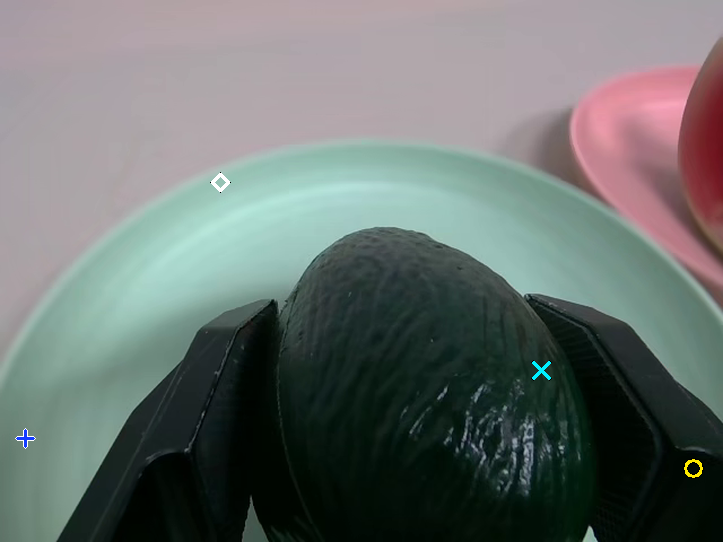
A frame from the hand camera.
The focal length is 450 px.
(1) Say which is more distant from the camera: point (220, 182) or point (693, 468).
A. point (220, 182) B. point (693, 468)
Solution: A. point (220, 182)
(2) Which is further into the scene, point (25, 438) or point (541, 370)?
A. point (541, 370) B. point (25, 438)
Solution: B. point (25, 438)
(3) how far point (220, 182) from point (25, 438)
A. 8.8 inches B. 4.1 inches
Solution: B. 4.1 inches
